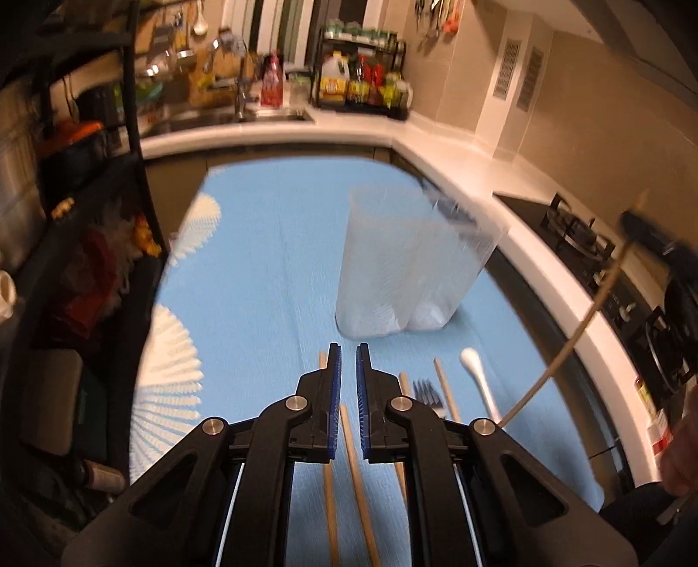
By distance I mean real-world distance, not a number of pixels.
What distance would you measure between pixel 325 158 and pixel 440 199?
1.476 feet

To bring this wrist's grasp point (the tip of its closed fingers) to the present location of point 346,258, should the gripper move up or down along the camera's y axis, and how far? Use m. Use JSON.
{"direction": "up", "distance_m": 0.056}

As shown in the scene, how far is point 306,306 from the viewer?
30.8cm

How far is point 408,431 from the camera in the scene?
6.8 cm

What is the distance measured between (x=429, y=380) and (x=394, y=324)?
2.85 inches

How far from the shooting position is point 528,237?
0.430 m

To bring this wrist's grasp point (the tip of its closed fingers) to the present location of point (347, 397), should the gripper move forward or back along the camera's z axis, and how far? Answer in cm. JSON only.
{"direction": "forward", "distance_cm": 10.9}

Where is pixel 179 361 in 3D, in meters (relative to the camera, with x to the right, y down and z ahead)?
(-0.175, 0.080, 0.228)

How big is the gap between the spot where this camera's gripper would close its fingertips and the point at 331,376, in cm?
3.6

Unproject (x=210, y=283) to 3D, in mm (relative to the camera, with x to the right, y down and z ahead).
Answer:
(-175, -1, 308)

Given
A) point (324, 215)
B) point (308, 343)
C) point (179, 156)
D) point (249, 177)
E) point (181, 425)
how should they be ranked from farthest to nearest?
point (179, 156) → point (249, 177) → point (324, 215) → point (308, 343) → point (181, 425)

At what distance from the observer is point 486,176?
64.4 centimetres

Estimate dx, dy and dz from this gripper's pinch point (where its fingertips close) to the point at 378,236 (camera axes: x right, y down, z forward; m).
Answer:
(0.021, -0.069, 0.064)

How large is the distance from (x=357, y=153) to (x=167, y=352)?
0.763 metres

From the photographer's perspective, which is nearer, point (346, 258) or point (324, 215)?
point (346, 258)

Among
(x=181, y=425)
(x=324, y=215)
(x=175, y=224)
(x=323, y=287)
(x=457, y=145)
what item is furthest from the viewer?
(x=457, y=145)

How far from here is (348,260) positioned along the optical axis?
22.1 centimetres

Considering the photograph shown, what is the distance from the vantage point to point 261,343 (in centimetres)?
26.4

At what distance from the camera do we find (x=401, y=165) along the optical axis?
0.762 metres

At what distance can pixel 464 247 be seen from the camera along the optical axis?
0.213m

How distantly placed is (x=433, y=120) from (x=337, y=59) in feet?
1.607

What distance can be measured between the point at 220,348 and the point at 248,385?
53 mm

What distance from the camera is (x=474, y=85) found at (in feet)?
2.457

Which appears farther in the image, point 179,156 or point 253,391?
point 179,156

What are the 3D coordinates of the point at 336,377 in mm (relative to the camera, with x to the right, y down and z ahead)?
(-5, 35, 96)

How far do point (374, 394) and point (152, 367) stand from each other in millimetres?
255

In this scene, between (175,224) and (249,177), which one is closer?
(249,177)
